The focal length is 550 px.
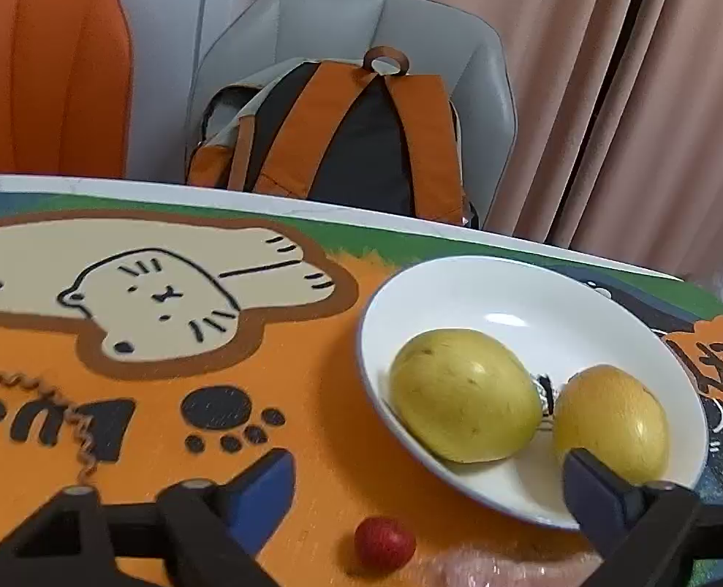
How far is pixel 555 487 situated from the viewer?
25.2 cm

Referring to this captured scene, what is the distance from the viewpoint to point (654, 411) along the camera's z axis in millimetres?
230

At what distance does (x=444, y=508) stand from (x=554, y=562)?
5.9 centimetres

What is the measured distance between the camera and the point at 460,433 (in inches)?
8.96

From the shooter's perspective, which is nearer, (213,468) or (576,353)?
(213,468)

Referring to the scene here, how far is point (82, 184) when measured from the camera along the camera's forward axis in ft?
1.444

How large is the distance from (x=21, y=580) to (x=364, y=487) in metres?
0.203

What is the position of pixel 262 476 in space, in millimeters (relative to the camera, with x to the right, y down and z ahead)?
(-24, 42, 121)

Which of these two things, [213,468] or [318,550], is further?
[213,468]

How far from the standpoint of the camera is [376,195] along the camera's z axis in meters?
0.660

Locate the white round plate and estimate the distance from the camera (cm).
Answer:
(510, 294), 35.5 cm

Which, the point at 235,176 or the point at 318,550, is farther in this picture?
the point at 235,176

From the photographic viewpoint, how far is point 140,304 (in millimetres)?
327

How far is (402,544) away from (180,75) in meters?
0.973

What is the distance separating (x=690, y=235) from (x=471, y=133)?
1428mm

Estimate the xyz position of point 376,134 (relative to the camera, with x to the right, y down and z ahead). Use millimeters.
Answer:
(17, -206, 684)

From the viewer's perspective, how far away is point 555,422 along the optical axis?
0.248 meters

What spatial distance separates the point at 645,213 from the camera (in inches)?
64.91
